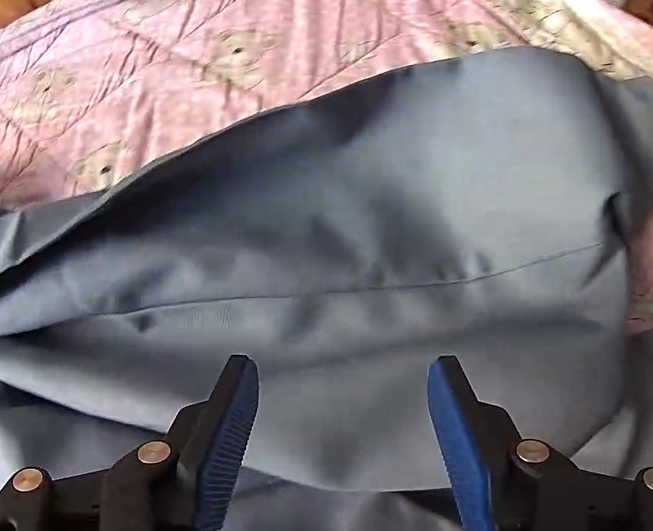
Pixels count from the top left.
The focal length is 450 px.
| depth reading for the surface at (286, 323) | 19.4 centimetres |
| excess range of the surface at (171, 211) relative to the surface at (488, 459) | 13.7 centimetres |
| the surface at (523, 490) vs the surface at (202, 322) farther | the surface at (202, 322) |
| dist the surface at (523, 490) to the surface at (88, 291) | 20.4 centimetres |
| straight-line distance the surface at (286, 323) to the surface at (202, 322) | 4.0 centimetres |
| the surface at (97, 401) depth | 18.3 centimetres |
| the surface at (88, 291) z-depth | 19.9 centimetres |
